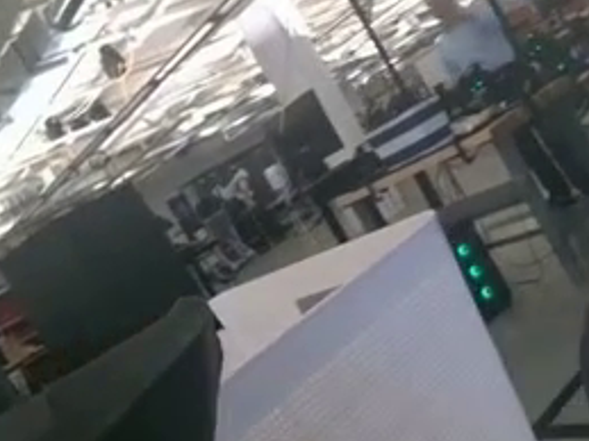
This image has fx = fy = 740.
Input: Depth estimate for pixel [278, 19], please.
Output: 5.22 meters
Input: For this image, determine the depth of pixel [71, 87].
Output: 5.45 meters
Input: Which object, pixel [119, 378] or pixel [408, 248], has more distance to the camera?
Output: pixel [408, 248]
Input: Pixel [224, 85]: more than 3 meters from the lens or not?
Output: yes
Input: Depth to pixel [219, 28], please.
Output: 5.35 meters
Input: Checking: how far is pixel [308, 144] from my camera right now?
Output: 5.02 meters
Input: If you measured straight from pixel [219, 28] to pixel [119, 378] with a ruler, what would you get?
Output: 5.48 meters
